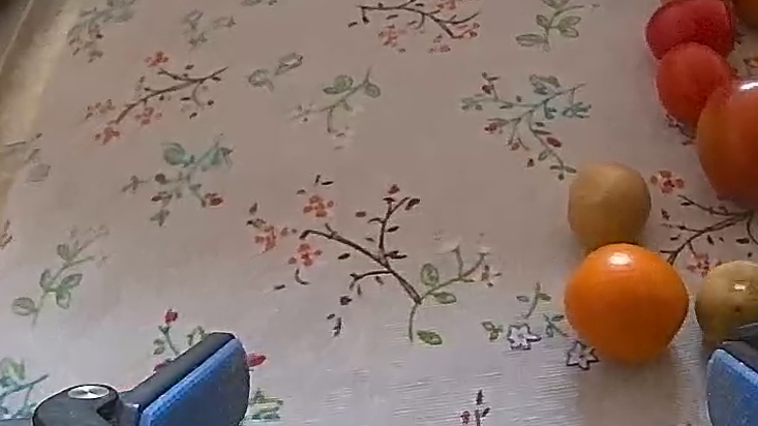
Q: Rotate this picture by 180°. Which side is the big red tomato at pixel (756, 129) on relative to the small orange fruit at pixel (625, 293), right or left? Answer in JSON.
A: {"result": "left"}
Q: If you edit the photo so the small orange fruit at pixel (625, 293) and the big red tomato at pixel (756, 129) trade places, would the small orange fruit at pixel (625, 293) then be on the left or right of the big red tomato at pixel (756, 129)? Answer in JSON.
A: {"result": "right"}
